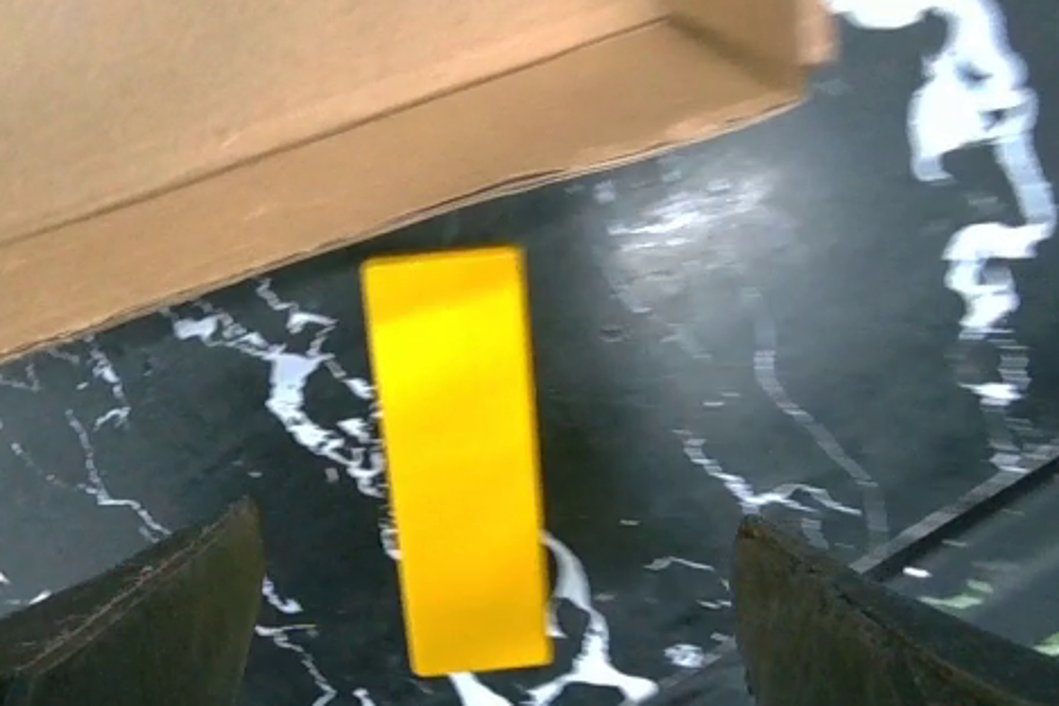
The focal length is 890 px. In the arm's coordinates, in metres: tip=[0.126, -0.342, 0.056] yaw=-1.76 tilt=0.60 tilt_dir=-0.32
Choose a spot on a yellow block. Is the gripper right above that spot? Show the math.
Yellow block: at (451, 347)
Where the gripper would land: (481, 484)
Gap right in the image ≈ -0.006 m
Gap up in the image ≈ 0.027 m
Image right, in the arm's axes = (cos(yaw), sin(yaw)) = (cos(-1.76), sin(-1.76)) = (-0.188, -0.982)
Image up, in the arm's axes = (-sin(yaw), cos(yaw)) = (0.982, -0.188)
Move = gap right × image right + gap up × image up = -0.006 × (-0.188, -0.982) + 0.027 × (0.982, -0.188) = (0.028, 0.001) m
Goal = tip + move = (0.126, -0.342) + (0.028, 0.001) = (0.154, -0.341) m
Distance to move = √(0.028² + 0.001²) = 0.028 m
Lined up (within 0.02 m)? 0.028 ≥ 0.02, so no
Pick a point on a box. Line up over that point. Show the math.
Box: at (98, 96)
Where the gripper would land: (481, 484)
Gap right in the image ≈ -0.069 m
Gap up in the image ≈ 0.071 m
Image right, in the arm's axes = (cos(yaw), sin(yaw)) = (cos(-1.76), sin(-1.76)) = (-0.188, -0.982)
Image up, in the arm's axes = (-sin(yaw), cos(yaw)) = (0.982, -0.188)
Move = gap right × image right + gap up × image up = -0.069 × (-0.188, -0.982) + 0.071 × (0.982, -0.188) = (0.083, 0.054) m
Goal = tip + move = (0.126, -0.342) + (0.083, 0.054) = (0.209, -0.288) m
Distance to move = √(0.083² + 0.054²) = 0.099 m
Already lined up (within 0.02 m)? 0.099 ≥ 0.02, so no
